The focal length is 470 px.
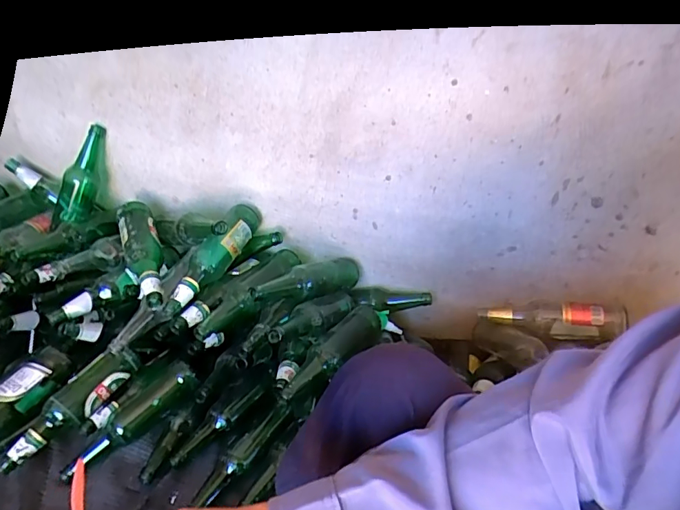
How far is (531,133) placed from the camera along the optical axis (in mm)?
757

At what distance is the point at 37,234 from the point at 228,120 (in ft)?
1.562

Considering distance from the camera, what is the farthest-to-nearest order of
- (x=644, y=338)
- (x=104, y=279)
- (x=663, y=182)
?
(x=104, y=279) > (x=663, y=182) > (x=644, y=338)

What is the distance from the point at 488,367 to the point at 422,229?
0.287 m

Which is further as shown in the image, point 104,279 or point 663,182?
point 104,279

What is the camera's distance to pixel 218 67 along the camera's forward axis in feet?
2.652

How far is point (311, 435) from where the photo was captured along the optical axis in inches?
19.82

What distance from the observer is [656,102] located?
699 millimetres

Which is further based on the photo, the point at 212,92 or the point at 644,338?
the point at 212,92

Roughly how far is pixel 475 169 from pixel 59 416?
821 millimetres

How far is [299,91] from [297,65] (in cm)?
4.0

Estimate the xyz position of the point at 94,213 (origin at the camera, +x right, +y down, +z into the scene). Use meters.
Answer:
(-0.532, -0.089, 1.012)

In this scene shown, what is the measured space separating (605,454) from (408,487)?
0.134 metres

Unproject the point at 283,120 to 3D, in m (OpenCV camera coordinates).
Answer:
(-0.102, -0.242, 0.842)

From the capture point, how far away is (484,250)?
0.881 metres

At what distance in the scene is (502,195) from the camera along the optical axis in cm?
82.0

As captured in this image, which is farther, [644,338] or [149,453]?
[149,453]

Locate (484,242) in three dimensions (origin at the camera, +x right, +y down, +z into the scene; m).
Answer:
(0.271, -0.023, 0.871)

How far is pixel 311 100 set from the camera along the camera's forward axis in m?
0.803

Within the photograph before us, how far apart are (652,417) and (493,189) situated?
1.929 ft

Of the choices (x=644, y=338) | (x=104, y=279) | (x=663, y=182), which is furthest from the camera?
(x=104, y=279)

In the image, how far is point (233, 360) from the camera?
87.7 cm

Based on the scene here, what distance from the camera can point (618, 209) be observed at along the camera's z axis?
0.792m
